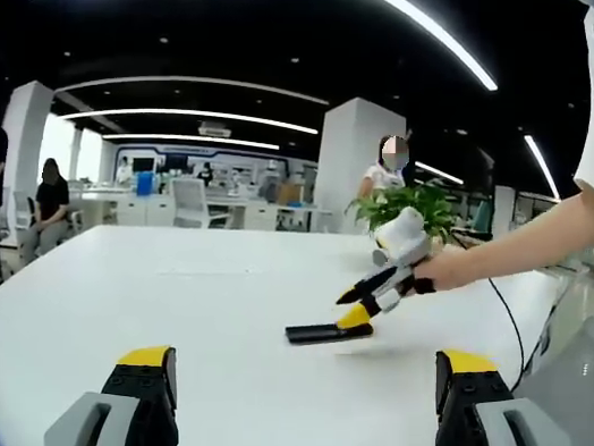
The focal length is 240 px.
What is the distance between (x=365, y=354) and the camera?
31.2 cm

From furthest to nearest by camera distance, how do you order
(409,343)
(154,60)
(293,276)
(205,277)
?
(154,60) > (293,276) > (205,277) > (409,343)

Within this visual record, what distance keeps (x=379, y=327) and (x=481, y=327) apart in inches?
9.83

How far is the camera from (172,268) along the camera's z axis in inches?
21.82

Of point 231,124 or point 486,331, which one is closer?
point 486,331

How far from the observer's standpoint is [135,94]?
3.001 m

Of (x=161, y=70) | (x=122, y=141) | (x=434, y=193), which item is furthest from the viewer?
(x=122, y=141)

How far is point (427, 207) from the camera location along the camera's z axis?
66.9 cm

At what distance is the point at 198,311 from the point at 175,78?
3.659m

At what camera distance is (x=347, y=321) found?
33.7 centimetres

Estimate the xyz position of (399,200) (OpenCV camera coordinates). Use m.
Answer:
(0.329, -0.075, 0.721)

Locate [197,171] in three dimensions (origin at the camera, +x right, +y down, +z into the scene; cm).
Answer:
(-212.7, -109.8, 475.7)

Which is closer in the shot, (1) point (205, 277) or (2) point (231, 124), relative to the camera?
(1) point (205, 277)

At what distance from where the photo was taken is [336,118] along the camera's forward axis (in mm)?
3354

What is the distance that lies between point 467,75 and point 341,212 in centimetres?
233.1

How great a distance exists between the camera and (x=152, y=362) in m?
0.080

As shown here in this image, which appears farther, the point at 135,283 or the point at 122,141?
the point at 122,141

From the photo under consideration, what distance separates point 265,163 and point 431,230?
4593 mm

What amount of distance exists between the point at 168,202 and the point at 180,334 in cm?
237.9

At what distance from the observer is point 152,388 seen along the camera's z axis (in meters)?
0.062

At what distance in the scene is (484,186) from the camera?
142.3 cm

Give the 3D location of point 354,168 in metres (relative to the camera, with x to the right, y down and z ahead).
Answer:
(0.732, -0.705, 2.983)

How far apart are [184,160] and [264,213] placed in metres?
3.074
